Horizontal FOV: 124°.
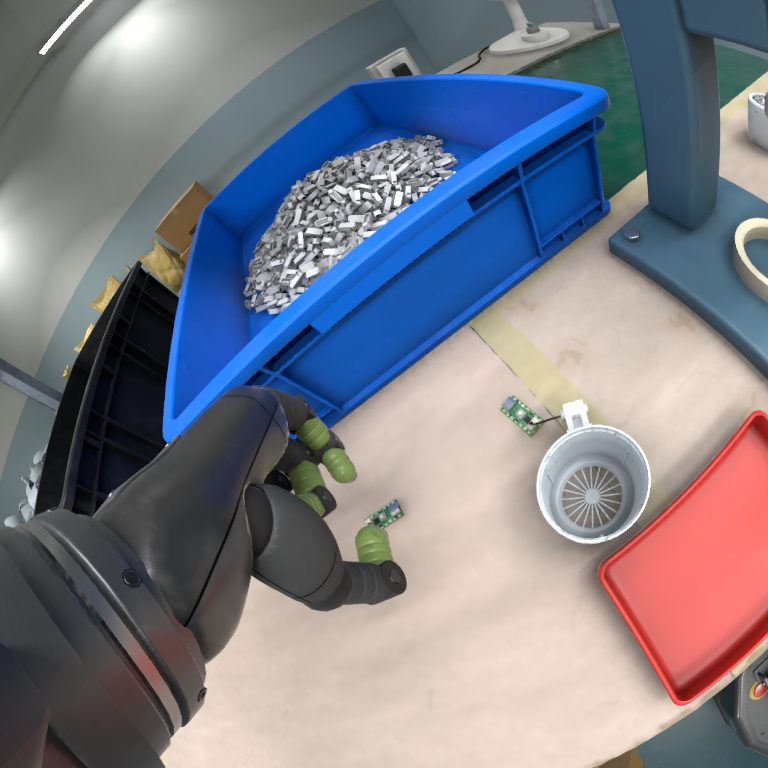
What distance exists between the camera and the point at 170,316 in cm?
57.5

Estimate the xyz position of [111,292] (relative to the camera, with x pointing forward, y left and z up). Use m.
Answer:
(2.633, 2.627, 0.882)

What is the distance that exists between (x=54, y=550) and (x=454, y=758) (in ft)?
0.785

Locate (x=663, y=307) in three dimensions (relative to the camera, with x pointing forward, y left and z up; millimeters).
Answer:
(185, -190, 52)

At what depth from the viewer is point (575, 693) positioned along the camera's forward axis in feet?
0.390

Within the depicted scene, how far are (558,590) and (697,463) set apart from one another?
0.106 meters

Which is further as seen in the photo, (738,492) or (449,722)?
(449,722)

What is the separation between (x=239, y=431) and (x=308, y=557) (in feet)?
0.143

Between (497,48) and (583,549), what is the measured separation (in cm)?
96.4

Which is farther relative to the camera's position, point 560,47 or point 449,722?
point 560,47

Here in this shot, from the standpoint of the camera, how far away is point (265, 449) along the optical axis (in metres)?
0.109

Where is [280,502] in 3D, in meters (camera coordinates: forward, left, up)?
(0.094, 0.029, -0.033)

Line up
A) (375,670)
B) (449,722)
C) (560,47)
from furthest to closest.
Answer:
(560,47) > (375,670) > (449,722)

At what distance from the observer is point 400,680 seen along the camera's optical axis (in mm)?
171

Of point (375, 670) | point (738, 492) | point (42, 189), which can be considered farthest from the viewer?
point (42, 189)

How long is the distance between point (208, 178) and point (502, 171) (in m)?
3.414

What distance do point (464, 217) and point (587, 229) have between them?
137 millimetres

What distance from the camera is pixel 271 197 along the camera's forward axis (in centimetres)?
63.1

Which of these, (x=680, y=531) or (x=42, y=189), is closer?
(x=680, y=531)

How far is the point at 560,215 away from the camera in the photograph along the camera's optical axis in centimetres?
22.7

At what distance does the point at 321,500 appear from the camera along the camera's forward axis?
0.156 m

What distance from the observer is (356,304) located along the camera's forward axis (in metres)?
0.203

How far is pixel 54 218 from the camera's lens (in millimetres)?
2023
